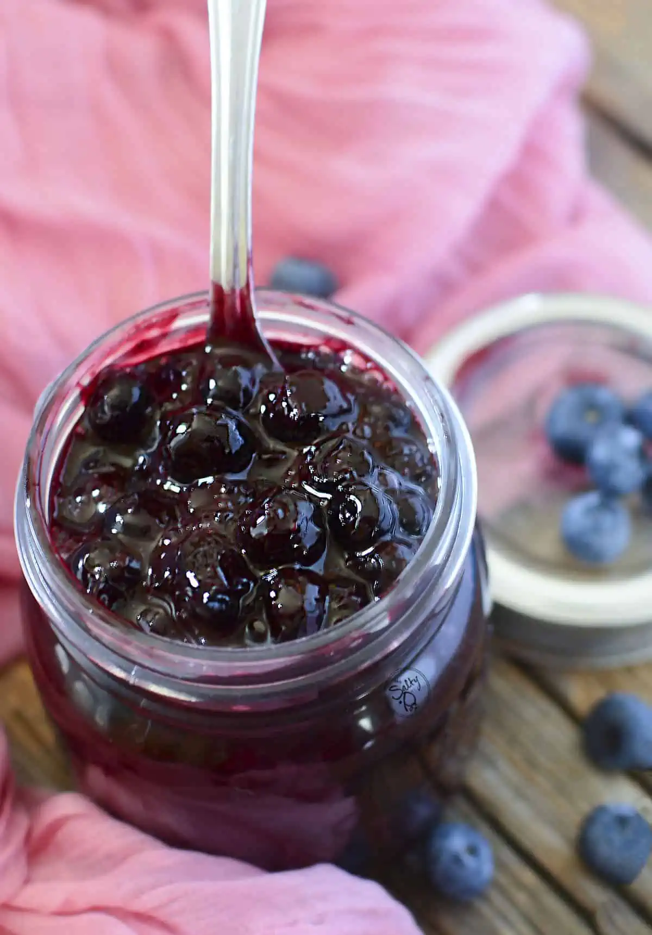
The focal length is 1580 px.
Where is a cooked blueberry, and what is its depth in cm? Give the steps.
Position in the image: (206, 576)
Endpoints: (172, 537), (238, 618)
Apparent span = √((238 - 172)² + (618 - 537)²) = 104 px
True span ≈ 1.7 cm
Distance from the camera = focal length · true span / apparent span = 1580 · 1.7 / 104 = 25.8 cm
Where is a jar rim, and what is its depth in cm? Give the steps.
Position in the image: (277, 657)
Endpoints: (23, 559), (475, 473)
Apparent span = √((475 - 23)² + (559 - 473)²) = 460 px
True span ≈ 7.5 cm
Distance from the camera = focal length · true span / apparent span = 1580 · 7.5 / 460 = 25.8 cm
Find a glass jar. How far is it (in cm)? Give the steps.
Position in the image: (273, 702)
Endpoints: (194, 295), (311, 861)
Apparent span = √((311 - 194)² + (861 - 295)²) = 578 px
True span ≈ 9.8 cm
Distance from the camera = focal length · true span / apparent span = 1580 · 9.8 / 578 = 26.8 cm
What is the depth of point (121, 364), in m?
0.288
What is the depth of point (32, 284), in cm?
36.6
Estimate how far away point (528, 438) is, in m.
0.376
